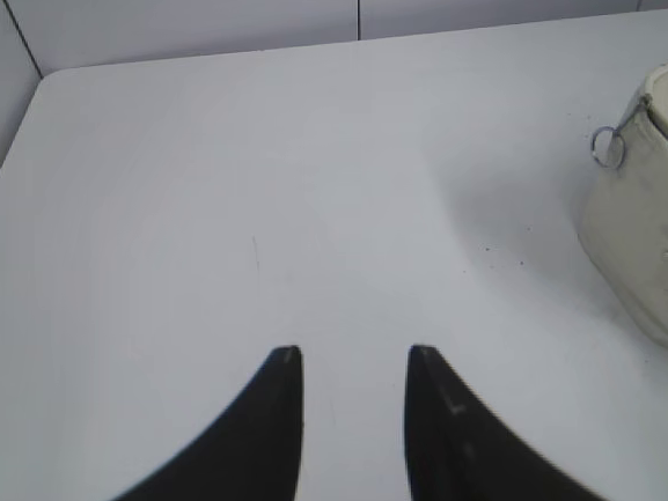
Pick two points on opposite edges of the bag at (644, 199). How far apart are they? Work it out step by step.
Actual size ≈ 17.4 cm
Endpoints: (644, 82), (644, 331)
Apparent size = 331 − 82 = 249 px
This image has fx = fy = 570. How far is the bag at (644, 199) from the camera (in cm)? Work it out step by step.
Distance = focal length × actual size / apparent size = 570 × 17.4 / 249 = 39.8 cm
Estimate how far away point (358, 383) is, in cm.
39.2
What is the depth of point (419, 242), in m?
0.479
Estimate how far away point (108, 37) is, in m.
0.664
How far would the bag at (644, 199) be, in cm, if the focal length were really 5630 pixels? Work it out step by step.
Distance = focal length × actual size / apparent size = 5630 × 17.4 / 249 = 393.4 cm
